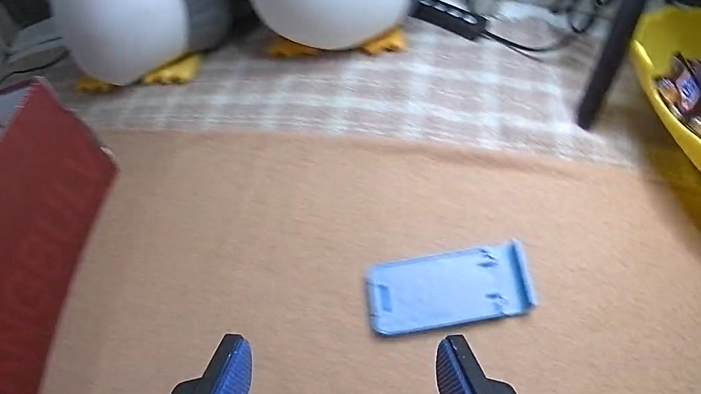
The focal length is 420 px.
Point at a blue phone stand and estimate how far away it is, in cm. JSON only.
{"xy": [448, 290], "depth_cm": 19.6}
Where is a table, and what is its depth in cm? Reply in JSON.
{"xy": [271, 239], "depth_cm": 23.2}
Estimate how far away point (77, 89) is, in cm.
35.7
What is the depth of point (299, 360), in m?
0.197
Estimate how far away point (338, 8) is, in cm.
25.0
